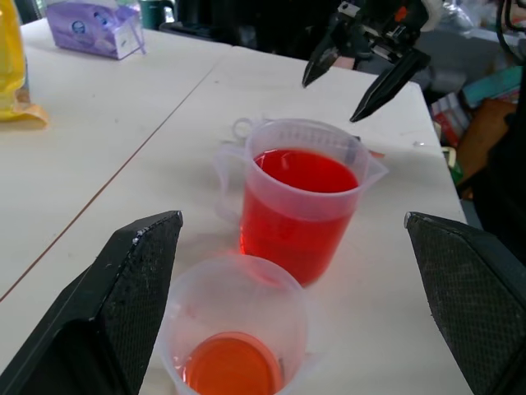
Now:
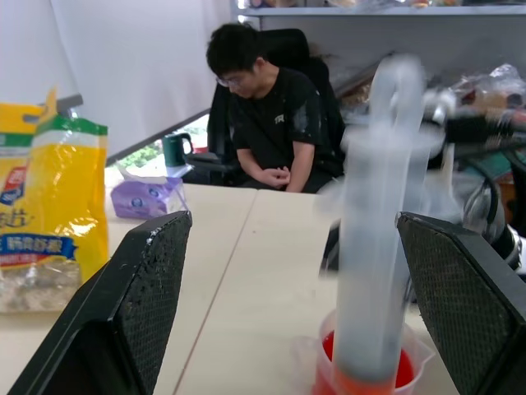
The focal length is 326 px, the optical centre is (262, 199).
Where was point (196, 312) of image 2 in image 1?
[129, 143]
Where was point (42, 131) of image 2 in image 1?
out of view
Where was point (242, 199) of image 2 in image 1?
[212, 52]
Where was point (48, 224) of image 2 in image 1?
out of view
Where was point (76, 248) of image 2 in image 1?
out of view
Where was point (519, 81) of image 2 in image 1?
out of view
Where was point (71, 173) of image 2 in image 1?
out of view
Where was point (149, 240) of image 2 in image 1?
on the gripper
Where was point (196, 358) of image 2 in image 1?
[116, 184]
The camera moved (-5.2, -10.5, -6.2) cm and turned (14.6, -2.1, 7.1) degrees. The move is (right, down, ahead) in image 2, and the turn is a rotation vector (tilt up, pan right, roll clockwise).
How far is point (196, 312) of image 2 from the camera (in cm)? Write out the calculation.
Same point in image 1: (129, 143)
Lens distortion: small
With the camera's turn undone = (129, 143) rotated by (-14.6, 2.1, -7.1) degrees = (143, 242)
Parallax in y = 242 - 312 = -70 px
Pixels from centre = 242 - 199 = 43 px
Depth = (focal length · move down - pixels from centre · move ahead) / parallax = (326 · (-10.5) - 43 · (-6.2)) / (-70) = (-3423 - (-266.6)) / (-70) = -3156.4 / (-70) = 45.1 cm
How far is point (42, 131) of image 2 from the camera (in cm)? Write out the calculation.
Same point in image 1: out of view, so can't triangulate
Depth ≈ 41.5 cm
